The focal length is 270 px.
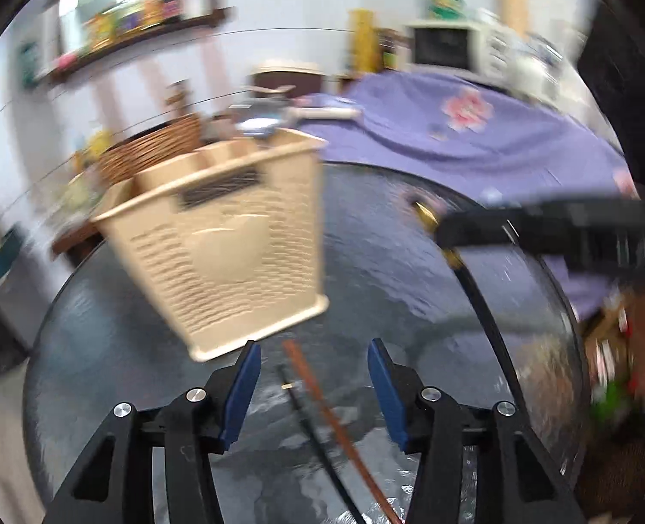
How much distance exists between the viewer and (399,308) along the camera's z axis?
9.68 inches

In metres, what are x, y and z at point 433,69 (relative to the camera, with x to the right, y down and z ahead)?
(0.430, -0.747, 0.753)

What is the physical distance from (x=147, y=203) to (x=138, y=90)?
1072 millimetres

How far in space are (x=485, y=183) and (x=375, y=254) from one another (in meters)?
0.52

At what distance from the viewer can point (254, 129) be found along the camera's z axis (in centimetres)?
18.8

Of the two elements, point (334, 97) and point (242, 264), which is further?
point (334, 97)

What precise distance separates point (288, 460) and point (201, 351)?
11.9 centimetres

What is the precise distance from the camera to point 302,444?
0.500ft

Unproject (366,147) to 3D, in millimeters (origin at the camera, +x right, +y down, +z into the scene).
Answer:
(134, -348, 741)

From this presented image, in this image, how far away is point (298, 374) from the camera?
0.20 meters

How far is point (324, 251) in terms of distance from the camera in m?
0.32

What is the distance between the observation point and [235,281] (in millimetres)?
179

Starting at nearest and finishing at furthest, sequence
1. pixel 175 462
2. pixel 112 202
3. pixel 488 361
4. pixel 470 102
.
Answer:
pixel 175 462 → pixel 112 202 → pixel 488 361 → pixel 470 102

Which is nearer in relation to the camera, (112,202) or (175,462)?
(175,462)

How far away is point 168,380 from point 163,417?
0.562 ft

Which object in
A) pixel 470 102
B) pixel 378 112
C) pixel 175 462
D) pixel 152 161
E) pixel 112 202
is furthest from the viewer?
pixel 378 112

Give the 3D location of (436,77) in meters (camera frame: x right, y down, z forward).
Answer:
(0.417, -0.677, 0.723)

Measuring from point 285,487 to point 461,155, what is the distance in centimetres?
80.5

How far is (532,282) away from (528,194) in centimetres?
42.3

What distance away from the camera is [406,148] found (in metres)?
0.71

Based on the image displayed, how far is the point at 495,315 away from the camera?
227 mm

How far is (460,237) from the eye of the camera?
0.341 feet

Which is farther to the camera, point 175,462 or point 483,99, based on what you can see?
point 483,99
